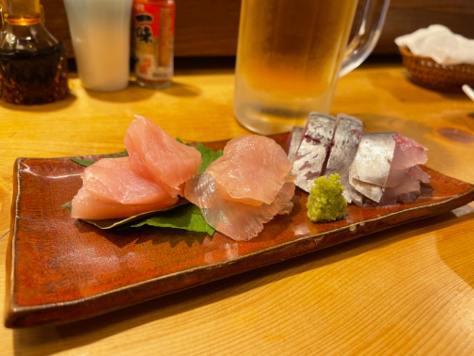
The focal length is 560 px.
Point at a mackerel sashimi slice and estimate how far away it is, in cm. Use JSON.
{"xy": [388, 168], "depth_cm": 36.6}
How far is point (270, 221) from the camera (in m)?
0.347
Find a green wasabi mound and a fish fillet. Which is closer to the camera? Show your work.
Green wasabi mound: at (326, 199), depth ≈ 34.1 cm
Fish fillet: at (344, 151), depth ≈ 38.6 cm
Comparison: 34.1 < 38.6
Closer: green wasabi mound
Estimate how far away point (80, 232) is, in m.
0.316
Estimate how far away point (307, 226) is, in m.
0.343
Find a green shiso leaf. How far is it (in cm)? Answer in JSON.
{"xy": [179, 219], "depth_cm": 33.2}
